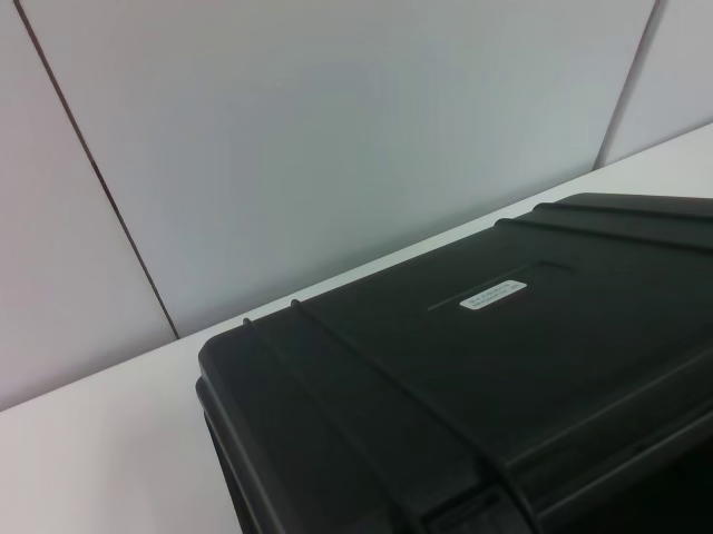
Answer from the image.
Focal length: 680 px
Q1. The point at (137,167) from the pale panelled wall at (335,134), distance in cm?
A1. 12.9

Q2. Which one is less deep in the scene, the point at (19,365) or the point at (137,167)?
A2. point at (137,167)

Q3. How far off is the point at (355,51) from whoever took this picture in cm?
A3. 41.4

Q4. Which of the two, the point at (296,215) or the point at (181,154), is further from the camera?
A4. point at (296,215)

